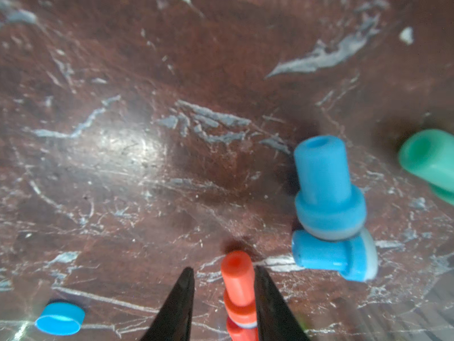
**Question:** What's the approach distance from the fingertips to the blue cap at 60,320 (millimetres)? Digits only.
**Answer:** 9

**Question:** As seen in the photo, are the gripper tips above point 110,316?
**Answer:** yes

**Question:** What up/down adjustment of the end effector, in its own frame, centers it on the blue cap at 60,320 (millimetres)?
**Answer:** down by 56

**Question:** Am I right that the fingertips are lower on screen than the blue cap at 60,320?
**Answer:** no

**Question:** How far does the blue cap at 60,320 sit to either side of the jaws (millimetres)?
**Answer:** left by 111

